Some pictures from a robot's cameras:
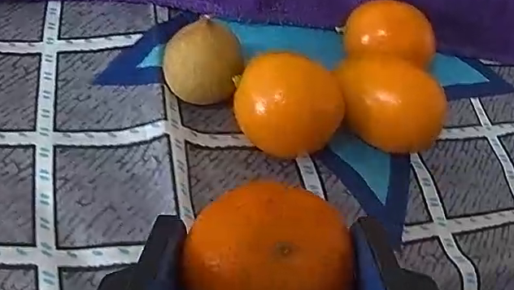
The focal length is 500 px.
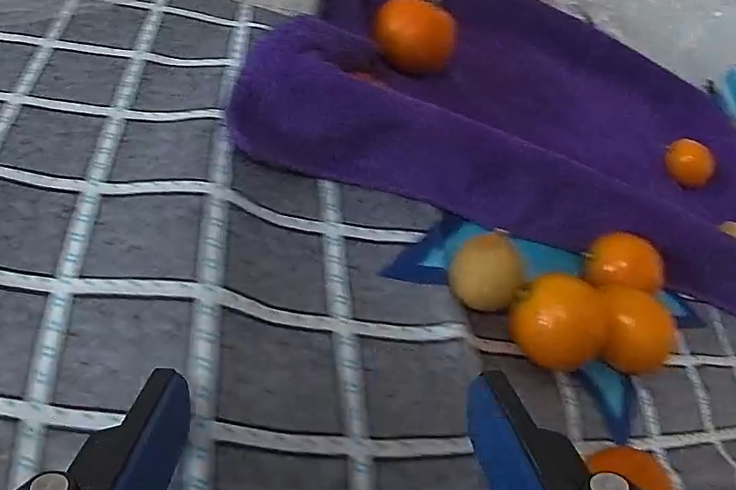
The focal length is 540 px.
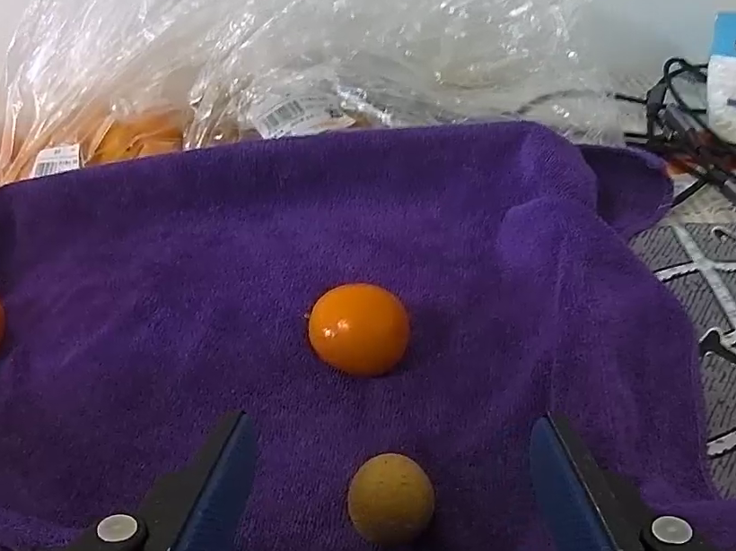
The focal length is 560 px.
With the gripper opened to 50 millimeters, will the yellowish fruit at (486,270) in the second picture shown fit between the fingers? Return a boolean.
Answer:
true
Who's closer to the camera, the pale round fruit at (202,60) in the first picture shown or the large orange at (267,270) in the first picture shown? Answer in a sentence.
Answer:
Between the pale round fruit at (202,60) in the first picture shown and the large orange at (267,270) in the first picture shown, the lens is nearest to the large orange.
